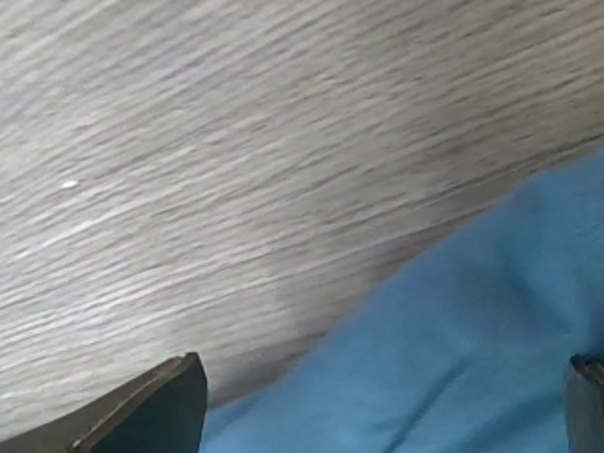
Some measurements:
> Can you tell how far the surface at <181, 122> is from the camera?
17.9 cm
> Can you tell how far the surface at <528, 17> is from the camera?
13.4 cm
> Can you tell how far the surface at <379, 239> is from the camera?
16.5 cm
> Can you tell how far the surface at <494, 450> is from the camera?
15.9 cm
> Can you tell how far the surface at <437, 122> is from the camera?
14.9 cm
